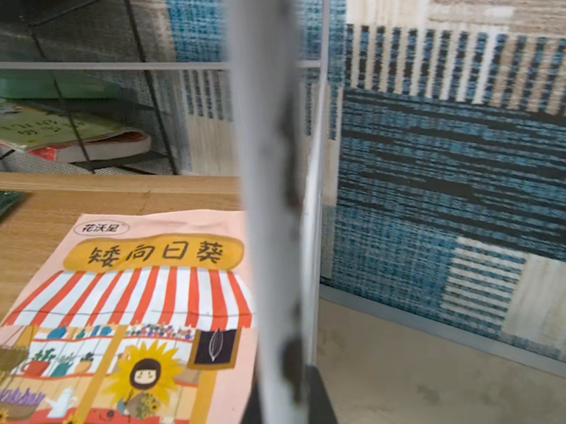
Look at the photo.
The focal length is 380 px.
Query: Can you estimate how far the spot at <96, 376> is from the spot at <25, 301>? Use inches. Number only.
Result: 2.4
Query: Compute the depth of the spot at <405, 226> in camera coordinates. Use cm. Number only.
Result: 45.6
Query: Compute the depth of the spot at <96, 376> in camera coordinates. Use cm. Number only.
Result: 15.5
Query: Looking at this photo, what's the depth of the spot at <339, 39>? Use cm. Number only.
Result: 37.5
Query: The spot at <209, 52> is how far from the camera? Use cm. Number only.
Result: 44.4
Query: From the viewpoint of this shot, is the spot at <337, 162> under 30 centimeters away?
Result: Nope.
